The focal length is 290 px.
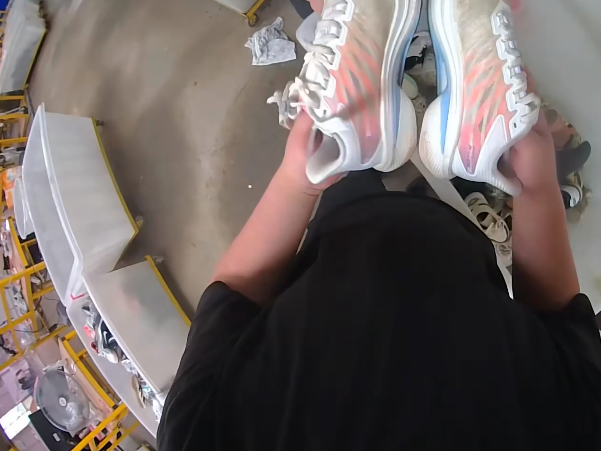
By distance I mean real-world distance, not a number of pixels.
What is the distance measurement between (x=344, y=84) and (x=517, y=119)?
15.0 cm

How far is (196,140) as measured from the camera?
72.71 inches

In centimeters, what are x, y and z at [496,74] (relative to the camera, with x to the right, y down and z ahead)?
(14.8, -12.3, 16.7)

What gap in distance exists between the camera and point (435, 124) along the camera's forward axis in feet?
0.781

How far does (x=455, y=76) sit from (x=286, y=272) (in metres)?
0.278

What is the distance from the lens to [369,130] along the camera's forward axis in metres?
0.246

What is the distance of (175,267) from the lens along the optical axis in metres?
2.167

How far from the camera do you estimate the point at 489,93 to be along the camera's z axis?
0.595ft

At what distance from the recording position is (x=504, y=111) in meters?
0.181

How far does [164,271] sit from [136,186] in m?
0.751

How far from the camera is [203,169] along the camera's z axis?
1852mm

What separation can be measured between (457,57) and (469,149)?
86 millimetres

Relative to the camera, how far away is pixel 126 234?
2.077m

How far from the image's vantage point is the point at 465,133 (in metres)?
0.219

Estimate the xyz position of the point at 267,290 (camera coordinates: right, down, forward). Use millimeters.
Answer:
(-42, 78, 348)

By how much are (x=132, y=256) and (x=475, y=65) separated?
109.39 inches

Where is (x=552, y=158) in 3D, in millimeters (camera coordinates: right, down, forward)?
(248, -70, 203)

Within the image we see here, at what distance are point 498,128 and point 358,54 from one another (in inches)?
5.24
